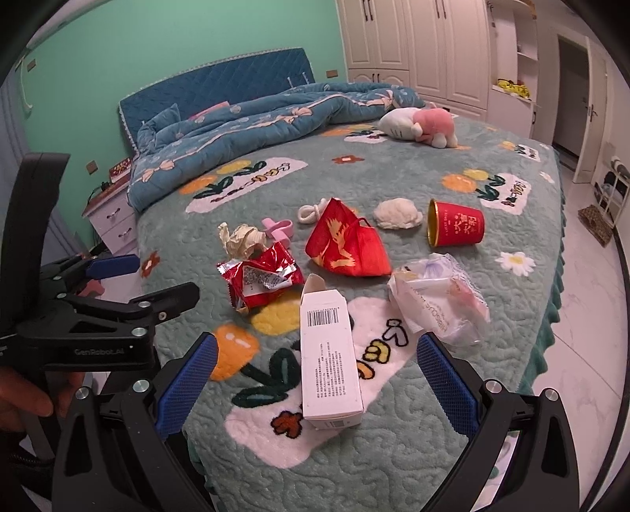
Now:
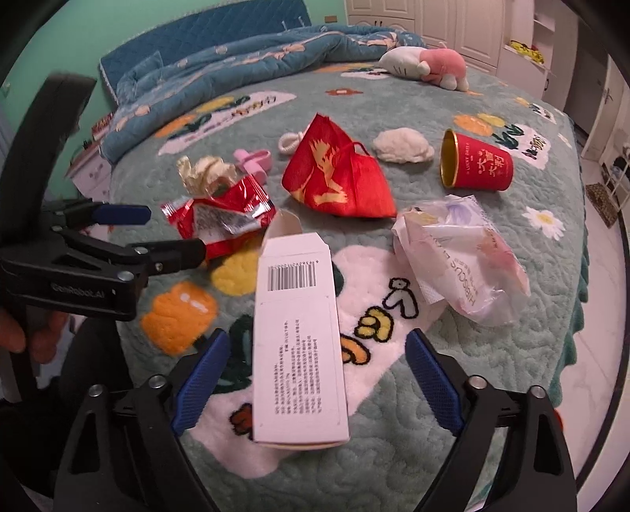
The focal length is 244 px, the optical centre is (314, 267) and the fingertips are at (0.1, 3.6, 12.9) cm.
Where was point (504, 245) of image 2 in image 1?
[466, 288]
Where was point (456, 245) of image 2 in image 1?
[430, 292]
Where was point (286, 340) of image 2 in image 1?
[322, 354]
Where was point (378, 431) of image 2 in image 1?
[383, 423]
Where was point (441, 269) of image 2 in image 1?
[419, 310]
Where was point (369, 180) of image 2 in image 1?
[370, 247]
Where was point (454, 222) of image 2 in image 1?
[429, 276]
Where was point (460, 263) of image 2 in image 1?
[433, 304]
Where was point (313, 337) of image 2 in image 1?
[338, 351]
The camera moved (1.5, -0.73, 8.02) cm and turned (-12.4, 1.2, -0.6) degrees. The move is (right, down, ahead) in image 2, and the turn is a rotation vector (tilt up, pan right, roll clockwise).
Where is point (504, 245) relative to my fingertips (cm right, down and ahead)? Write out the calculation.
In image 1: (466, 288)
Lens distortion: too large to triangulate
Depth ~ 13.0 cm
Right of the camera ~ 13.1 cm
Down from the camera ~ -1.5 cm
Offset = (right, down, depth) - fingertips = (13.1, -1.5, 13.0) - (0.1, 3.6, 12.9) = (13.0, -5.1, 0.1) cm
Between the fingers? no
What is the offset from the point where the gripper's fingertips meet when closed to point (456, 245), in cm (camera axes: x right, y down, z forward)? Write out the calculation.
In image 1: (430, 292)
Lens distortion: too large to triangulate
Depth ~ 14.2 cm
Right of the camera ~ 9.5 cm
Down from the camera ~ -1.4 cm
Offset = (right, down, depth) - fingertips = (9.5, -1.4, 14.2) - (0.1, 3.6, 12.9) = (9.4, -5.0, 1.3) cm
Between the fingers? no
